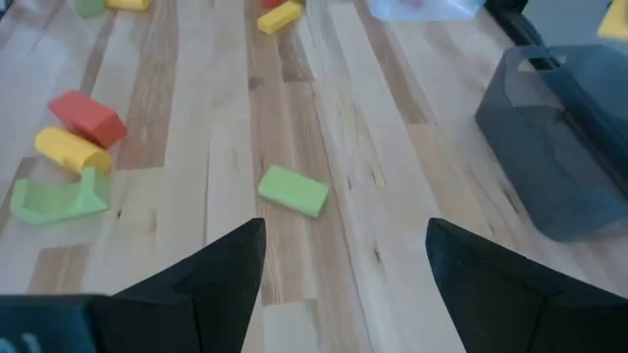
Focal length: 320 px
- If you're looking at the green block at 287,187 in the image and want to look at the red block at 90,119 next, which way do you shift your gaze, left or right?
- left
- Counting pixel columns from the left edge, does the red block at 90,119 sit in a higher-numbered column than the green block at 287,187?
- no
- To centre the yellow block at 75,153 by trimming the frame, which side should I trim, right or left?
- right
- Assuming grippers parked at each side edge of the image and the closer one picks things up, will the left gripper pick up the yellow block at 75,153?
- yes
